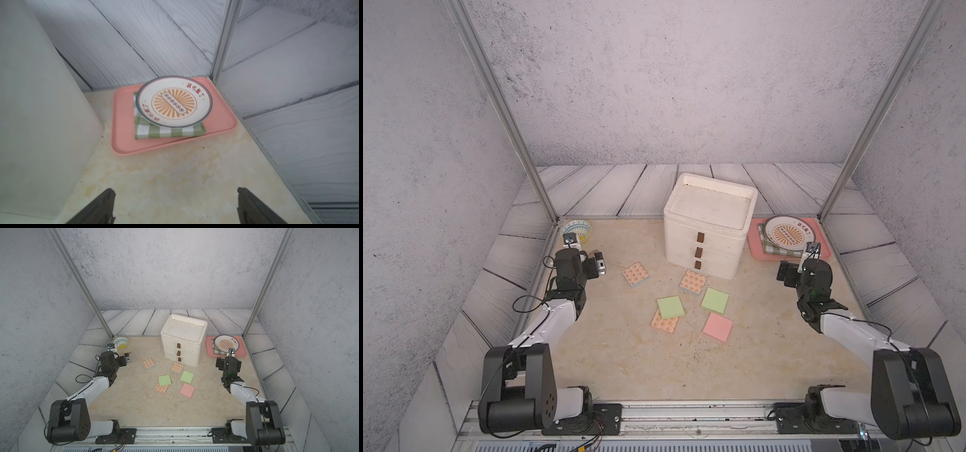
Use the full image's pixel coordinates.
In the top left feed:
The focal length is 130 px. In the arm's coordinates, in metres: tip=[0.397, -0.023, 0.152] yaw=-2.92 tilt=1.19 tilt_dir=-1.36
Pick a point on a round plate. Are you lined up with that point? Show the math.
Round plate: pixel (175, 100)
Where the gripper would land, going straight down: (175, 214)
Offset right in the image ≈ -0.005 m
Offset up in the image ≈ 0.222 m
Image right, in the arm's axes = (cos(yaw), sin(yaw)) = (cos(-2.92), sin(-2.92)) = (-0.976, -0.220)
Image up, in the arm's axes = (-sin(yaw), cos(yaw)) = (0.220, -0.976)
Move = offset right * image right + offset up * image up = -0.005 * (-0.976, -0.220) + 0.222 * (0.220, -0.976) = (0.054, -0.216) m
Target = tip + move = (0.397, -0.023) + (0.054, -0.216) = (0.451, -0.239) m
Length of the move = sqrt(0.054^2 + (-0.216)^2) = 0.223 m
Lined up (within 0.02 m)? 0.223 >= 0.02, so no
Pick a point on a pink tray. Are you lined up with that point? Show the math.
Pink tray: pixel (124, 126)
Where the gripper would land, going straight down: (175, 214)
Offset right in the image ≈ -0.124 m
Offset up in the image ≈ 0.156 m
Image right, in the arm's axes = (cos(yaw), sin(yaw)) = (cos(-2.92), sin(-2.92)) = (-0.976, -0.220)
Image up, in the arm's axes = (-sin(yaw), cos(yaw)) = (0.220, -0.976)
Move = offset right * image right + offset up * image up = -0.124 * (-0.976, -0.220) + 0.156 * (0.220, -0.976) = (0.155, -0.125) m
Target = tip + move = (0.397, -0.023) + (0.155, -0.125) = (0.552, -0.148) m
Length of the move = sqrt(0.155^2 + (-0.125)^2) = 0.199 m
Lined up (within 0.02 m)? 0.199 >= 0.02, so no
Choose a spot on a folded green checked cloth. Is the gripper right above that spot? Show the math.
Folded green checked cloth: pixel (167, 132)
Where the gripper would land, going straight down: (175, 214)
Offset right in the image ≈ -0.021 m
Offset up in the image ≈ 0.131 m
Image right, in the arm's axes = (cos(yaw), sin(yaw)) = (cos(-2.92), sin(-2.92)) = (-0.976, -0.220)
Image up, in the arm's axes = (-sin(yaw), cos(yaw)) = (0.220, -0.976)
Move = offset right * image right + offset up * image up = -0.021 * (-0.976, -0.220) + 0.131 * (0.220, -0.976) = (0.049, -0.123) m
Target = tip + move = (0.397, -0.023) + (0.049, -0.123) = (0.446, -0.146) m
Length of the move = sqrt(0.049^2 + (-0.123)^2) = 0.132 m
Lined up (within 0.02 m)? 0.132 >= 0.02, so no
